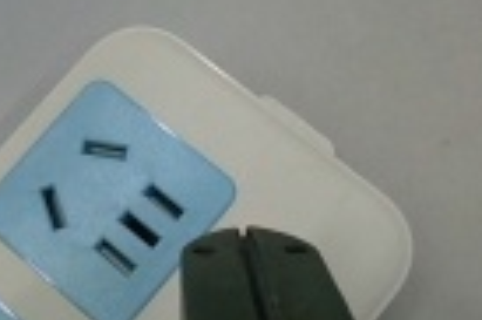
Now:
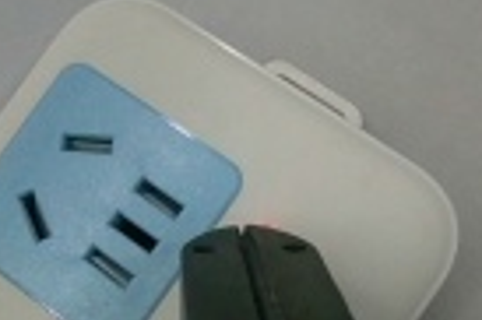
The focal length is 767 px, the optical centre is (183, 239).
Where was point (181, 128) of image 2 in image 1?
[186, 143]
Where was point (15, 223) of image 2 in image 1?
[35, 212]
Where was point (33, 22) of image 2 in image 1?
[49, 40]
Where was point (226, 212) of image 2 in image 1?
[220, 219]
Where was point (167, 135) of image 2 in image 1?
[174, 148]
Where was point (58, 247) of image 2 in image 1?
[71, 237]
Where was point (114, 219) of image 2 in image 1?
[123, 217]
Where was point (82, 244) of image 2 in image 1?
[93, 236]
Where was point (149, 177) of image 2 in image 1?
[156, 183]
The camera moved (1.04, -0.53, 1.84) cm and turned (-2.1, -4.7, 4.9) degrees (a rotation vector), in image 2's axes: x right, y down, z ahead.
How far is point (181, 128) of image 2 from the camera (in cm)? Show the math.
Same point in image 1: (186, 143)
Lens distortion: small
With the camera's turn undone = (186, 143) rotated by (2.1, 4.7, -4.9) degrees = (240, 111)
Parallax in x = 240 − 181 = 59 px
Pixels from centre = 240 − 183 = 57 px
Depth = (focal length × move right − pixels from centre × move ahead) ÷ parallax = (767 × 1.04 − 57 × 1.84) ÷ 59 = (797.68 − 104.88) ÷ 59 = 692.8 ÷ 59 = 11.7 cm
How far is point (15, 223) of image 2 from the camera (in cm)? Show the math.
Same point in image 1: (35, 212)
Lens distortion: small
With the camera's turn undone = (35, 212) rotated by (2.1, 4.7, -4.9) degrees = (96, 194)
Parallax in x = 96 − 15 = 81 px
Pixels from centre = 96 − 183 = -87 px
Depth = (focal length × move right − pixels from centre × move ahead) ÷ parallax = (767 × 1.04 − (-87) × 1.84) ÷ 81 = (797.68 − (-160.08)) ÷ 81 = 957.76 ÷ 81 = 11.8 cm
